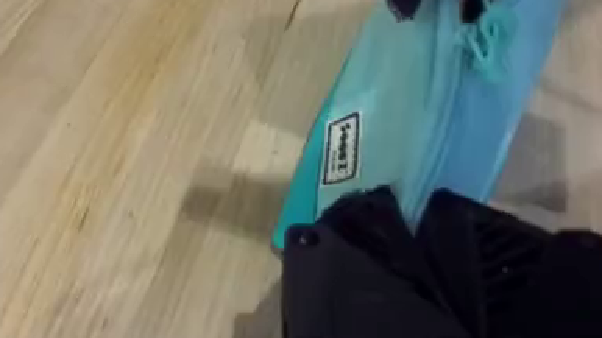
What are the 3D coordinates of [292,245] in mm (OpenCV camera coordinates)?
(-2, 19, 145)

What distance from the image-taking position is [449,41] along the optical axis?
0.221m

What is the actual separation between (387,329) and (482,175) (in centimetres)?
13.1

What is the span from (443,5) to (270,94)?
0.112 meters

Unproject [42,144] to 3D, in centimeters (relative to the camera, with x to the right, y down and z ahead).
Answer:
(-12.5, -1.2, 27.0)

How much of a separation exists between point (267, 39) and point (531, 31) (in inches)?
5.65

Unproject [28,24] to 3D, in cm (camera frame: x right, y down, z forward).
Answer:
(-15.0, -8.0, 30.5)

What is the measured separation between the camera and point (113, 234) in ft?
0.831

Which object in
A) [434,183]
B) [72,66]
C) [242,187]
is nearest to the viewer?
[434,183]

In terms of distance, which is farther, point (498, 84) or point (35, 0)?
point (35, 0)

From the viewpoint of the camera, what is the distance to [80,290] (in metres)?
0.238

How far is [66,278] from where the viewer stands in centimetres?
24.0

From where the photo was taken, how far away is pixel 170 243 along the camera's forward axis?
0.839 feet

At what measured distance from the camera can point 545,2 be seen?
0.844ft

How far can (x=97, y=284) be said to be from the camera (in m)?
0.241

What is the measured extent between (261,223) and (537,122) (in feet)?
0.561

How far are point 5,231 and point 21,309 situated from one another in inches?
1.47

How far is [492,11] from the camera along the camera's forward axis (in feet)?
0.755

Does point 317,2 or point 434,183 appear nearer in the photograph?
point 434,183

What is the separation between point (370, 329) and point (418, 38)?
0.144 metres

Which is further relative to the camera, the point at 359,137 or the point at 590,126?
the point at 590,126

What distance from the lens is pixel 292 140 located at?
29.4cm

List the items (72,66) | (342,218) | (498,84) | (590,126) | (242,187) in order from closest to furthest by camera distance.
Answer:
(342,218) < (498,84) < (242,187) < (72,66) < (590,126)
